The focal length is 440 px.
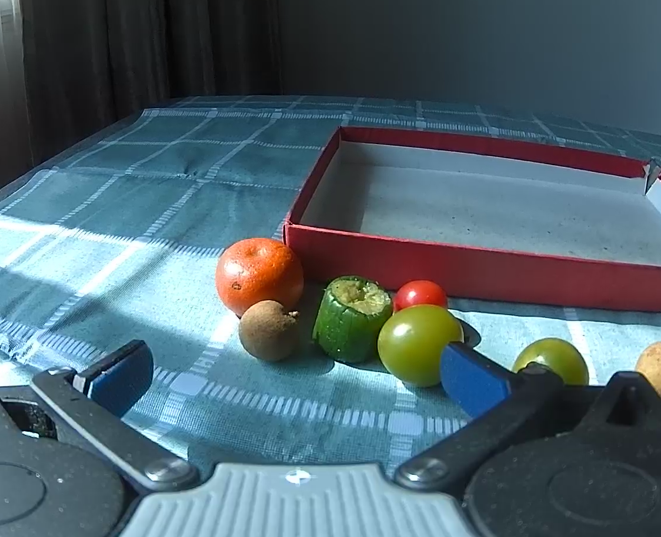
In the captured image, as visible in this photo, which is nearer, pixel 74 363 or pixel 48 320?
pixel 74 363

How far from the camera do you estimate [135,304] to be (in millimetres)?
222

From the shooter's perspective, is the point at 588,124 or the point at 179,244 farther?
the point at 588,124

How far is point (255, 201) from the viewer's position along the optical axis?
1.082 feet

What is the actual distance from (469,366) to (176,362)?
13.0cm

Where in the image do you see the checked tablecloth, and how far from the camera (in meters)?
(73, 240), 0.278 meters

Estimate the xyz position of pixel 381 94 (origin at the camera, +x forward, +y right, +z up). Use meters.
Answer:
(1.235, 0.160, 0.517)

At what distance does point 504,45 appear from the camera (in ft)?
3.32

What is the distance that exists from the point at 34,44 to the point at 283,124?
0.55 meters

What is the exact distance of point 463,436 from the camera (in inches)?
2.90

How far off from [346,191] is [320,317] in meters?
0.17

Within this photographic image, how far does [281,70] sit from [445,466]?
1.42 m

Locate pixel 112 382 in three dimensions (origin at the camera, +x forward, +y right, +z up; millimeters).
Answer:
(103, -57, -31)

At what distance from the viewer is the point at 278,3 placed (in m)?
1.18

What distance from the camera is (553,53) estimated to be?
3.163ft

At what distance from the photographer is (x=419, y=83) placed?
117.3 centimetres

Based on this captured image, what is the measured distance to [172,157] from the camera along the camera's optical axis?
41.6cm

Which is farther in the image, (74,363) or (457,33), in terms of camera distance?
(457,33)
